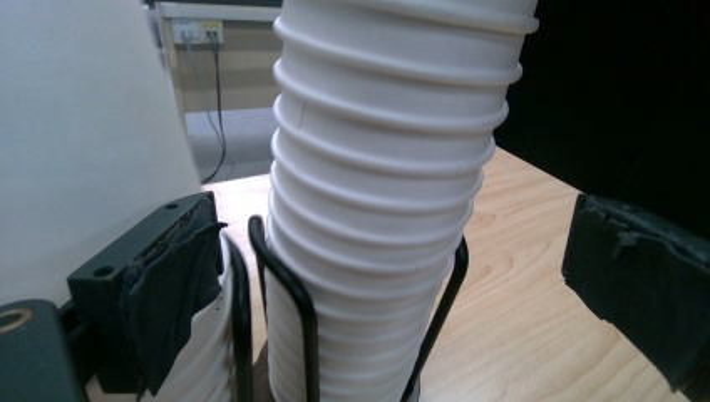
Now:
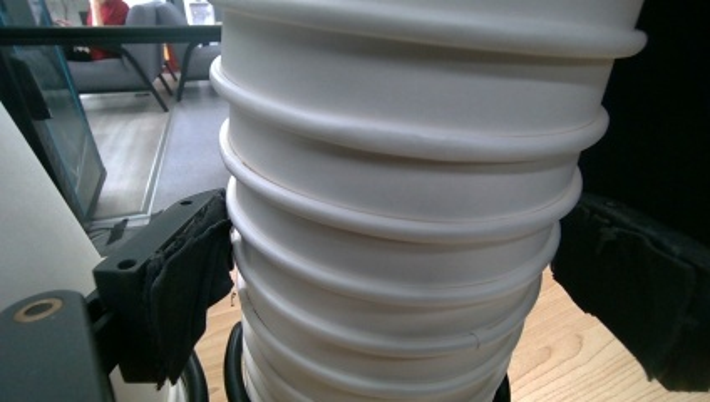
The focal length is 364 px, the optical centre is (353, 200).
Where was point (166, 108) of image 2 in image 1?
hidden
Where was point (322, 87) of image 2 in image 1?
out of view
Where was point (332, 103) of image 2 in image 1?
out of view
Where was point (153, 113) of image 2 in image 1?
hidden
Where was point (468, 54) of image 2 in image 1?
out of view
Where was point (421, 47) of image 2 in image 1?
out of view
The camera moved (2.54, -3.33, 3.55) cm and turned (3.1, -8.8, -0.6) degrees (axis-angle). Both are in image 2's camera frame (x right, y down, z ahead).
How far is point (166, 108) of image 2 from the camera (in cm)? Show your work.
Match in image 1: hidden, so can't triangulate
Estimated depth ≈ 292.1 cm
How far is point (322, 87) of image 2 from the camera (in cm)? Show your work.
Match in image 1: out of view, so can't triangulate
Estimated depth ≈ 5.0 cm
